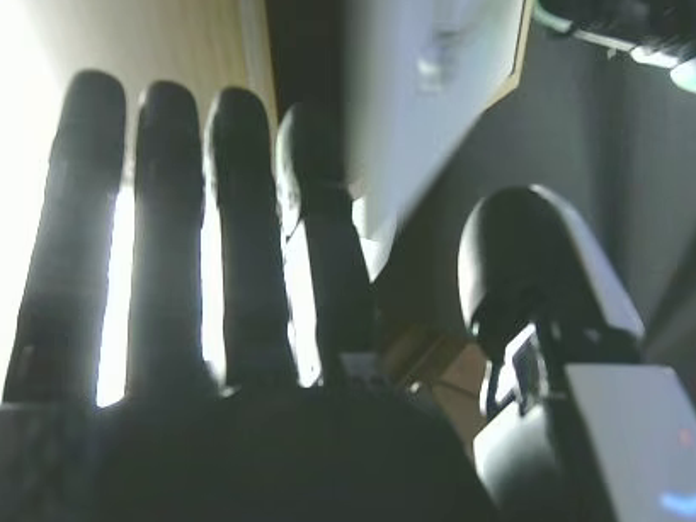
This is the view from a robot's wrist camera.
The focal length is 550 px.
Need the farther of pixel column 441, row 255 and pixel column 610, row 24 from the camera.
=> Of pixel column 441, row 255 and pixel column 610, row 24, the more distant from the viewpoint is pixel column 441, row 255.
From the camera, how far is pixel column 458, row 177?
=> In this image, the depth of pixel column 458, row 177 is roughly 989 millimeters.
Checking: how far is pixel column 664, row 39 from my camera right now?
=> Relative to the camera, pixel column 664, row 39 sits at a depth of 285 millimeters.
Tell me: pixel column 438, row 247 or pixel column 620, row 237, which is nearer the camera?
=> Of pixel column 438, row 247 and pixel column 620, row 237, the shallower in depth is pixel column 620, row 237.
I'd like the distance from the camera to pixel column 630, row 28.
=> Looking through the camera, pixel column 630, row 28 is about 281 millimeters away.
